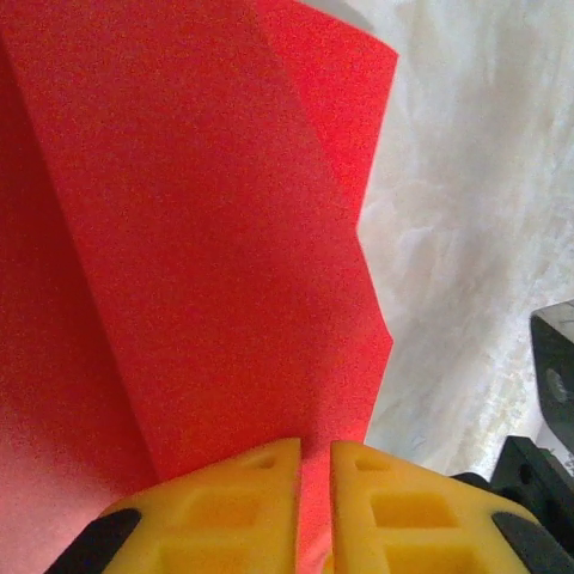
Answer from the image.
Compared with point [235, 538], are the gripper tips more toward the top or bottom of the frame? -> top
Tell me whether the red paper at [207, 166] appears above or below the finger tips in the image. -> above
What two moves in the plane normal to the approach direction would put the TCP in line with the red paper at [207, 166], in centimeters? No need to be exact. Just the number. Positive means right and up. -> [-2, +6]
